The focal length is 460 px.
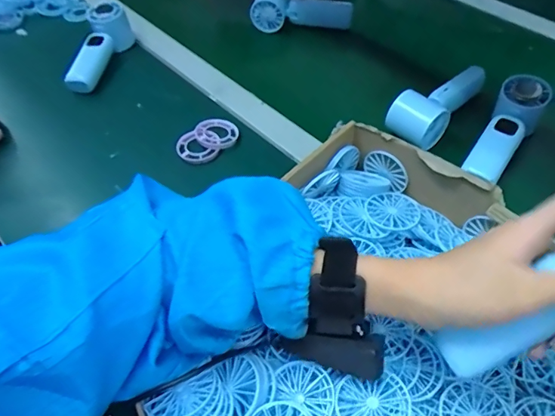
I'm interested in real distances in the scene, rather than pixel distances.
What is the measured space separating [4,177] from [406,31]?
34.77 inches

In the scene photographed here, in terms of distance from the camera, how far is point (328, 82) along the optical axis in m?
0.934

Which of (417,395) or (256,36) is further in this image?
(256,36)

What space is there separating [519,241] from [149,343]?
0.766ft

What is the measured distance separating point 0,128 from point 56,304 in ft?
1.232

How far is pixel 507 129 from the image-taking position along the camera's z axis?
502mm

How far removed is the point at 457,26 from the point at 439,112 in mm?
657

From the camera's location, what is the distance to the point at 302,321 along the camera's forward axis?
0.302 meters

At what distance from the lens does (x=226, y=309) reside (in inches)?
11.26

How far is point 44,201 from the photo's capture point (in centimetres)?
52.1

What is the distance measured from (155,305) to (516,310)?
213 mm

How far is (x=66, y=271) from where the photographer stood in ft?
0.889

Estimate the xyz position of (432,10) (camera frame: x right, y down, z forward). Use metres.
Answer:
(0.347, -0.443, 1.000)

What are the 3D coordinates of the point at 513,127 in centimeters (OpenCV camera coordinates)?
(26.8, -9.2, 50.4)

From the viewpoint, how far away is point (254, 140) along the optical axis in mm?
557

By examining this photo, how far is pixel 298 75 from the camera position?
866 mm

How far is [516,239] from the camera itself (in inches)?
10.23

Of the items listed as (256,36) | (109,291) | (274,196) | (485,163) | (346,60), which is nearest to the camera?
(109,291)

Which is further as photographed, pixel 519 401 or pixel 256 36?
pixel 256 36

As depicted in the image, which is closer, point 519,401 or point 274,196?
point 274,196

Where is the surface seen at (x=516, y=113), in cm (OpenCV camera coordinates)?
(27.7, -10.9, 51.5)

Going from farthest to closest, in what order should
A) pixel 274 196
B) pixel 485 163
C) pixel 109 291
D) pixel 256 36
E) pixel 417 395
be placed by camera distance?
pixel 256 36, pixel 485 163, pixel 417 395, pixel 274 196, pixel 109 291

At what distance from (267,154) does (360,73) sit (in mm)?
512
